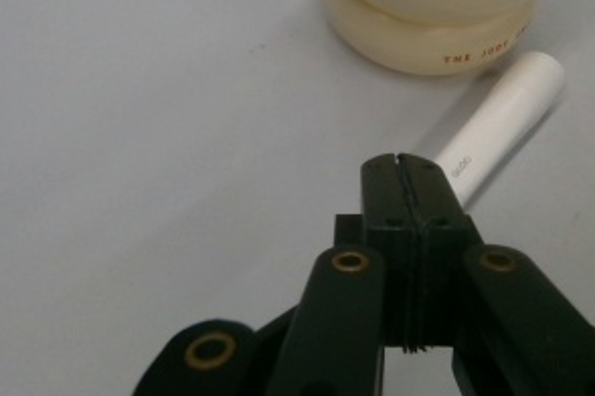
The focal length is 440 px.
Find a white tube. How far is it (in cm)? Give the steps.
Position in the image: (521, 97)
Edge pixels: (480, 106), (518, 140)
Size in the image = √((518 - 480)² + (140 - 106)²) = 51 px
Real size ≈ 2.0 cm
Distance from the camera = focal length · real size / size in the image = 440 · 2.0 / 51 = 17.3 cm
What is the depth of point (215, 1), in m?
0.227
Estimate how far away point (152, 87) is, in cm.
20.2
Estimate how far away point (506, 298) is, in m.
0.066
